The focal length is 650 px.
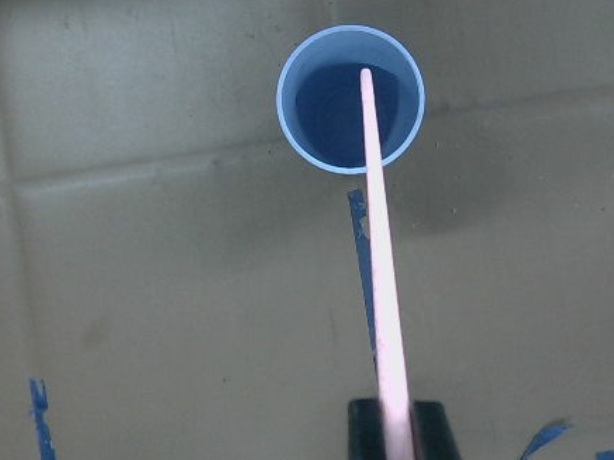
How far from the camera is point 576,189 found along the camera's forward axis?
434 mm

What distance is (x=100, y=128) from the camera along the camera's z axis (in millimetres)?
461

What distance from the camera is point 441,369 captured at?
447 millimetres

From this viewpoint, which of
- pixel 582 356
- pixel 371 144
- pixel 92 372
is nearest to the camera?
pixel 371 144

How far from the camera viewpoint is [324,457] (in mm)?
456

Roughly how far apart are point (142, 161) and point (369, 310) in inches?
7.41

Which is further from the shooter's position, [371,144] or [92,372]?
[92,372]

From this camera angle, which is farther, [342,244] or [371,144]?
[342,244]

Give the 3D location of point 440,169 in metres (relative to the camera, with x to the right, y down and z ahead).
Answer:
(0.092, -0.042, 0.442)

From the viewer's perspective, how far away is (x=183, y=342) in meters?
0.461

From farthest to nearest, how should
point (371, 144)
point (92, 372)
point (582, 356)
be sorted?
point (92, 372) → point (582, 356) → point (371, 144)

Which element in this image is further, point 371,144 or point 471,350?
point 471,350

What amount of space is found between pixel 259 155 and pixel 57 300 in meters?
0.173

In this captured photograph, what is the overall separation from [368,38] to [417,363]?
8.85 inches

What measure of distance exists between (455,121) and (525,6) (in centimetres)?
9.3

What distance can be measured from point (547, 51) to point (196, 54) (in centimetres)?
24.2

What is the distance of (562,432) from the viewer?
0.441 m

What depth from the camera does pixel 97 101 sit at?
46.1cm

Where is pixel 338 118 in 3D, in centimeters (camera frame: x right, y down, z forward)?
(2.2, -7.7, 44.6)

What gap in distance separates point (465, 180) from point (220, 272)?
0.181 m

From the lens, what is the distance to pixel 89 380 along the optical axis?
18.41 inches

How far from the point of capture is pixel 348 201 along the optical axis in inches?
17.65

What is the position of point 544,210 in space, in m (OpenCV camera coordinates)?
(0.163, -0.013, 0.437)
